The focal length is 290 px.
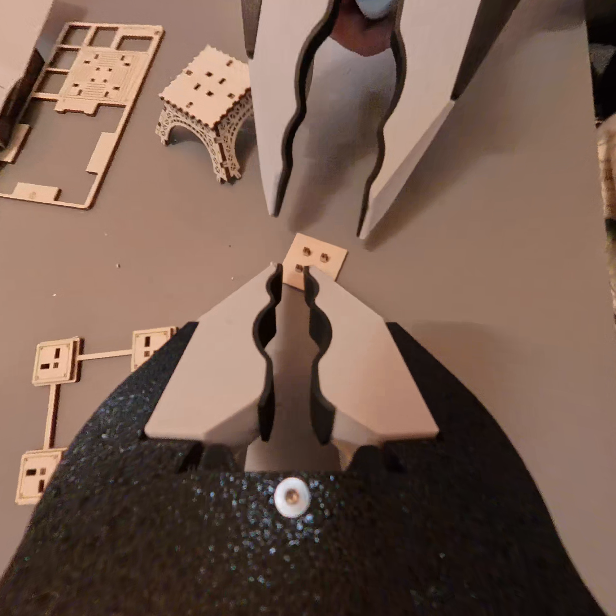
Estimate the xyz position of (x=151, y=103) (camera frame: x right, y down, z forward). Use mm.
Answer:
(-117, -153, 206)

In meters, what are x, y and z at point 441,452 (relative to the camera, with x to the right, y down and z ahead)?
(0.028, 0.030, 0.063)

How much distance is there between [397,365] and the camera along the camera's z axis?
8.3 cm

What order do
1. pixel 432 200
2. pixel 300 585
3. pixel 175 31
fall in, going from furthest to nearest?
pixel 175 31 > pixel 432 200 > pixel 300 585

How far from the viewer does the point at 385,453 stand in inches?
2.53

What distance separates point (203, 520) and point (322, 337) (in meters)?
0.066

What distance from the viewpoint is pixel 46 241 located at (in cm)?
18.4

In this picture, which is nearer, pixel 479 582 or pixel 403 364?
pixel 479 582

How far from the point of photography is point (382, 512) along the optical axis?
0.164 feet

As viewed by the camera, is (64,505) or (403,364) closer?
(64,505)

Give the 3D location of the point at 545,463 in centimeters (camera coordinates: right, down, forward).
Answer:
(10.9, 7.1, 14.2)

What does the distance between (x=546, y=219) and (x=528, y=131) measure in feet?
0.197

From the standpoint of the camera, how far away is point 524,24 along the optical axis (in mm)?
199

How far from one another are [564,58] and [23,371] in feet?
1.278

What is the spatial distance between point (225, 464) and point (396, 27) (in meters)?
0.147

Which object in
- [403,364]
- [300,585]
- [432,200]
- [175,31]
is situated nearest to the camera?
[300,585]

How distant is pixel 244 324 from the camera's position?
95 mm

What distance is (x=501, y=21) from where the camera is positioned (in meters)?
0.098

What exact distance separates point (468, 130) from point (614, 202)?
0.104 m

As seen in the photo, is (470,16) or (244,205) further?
(244,205)

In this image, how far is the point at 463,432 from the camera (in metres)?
0.067

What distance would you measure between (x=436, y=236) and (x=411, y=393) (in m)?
0.123

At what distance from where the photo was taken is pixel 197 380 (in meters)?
0.075
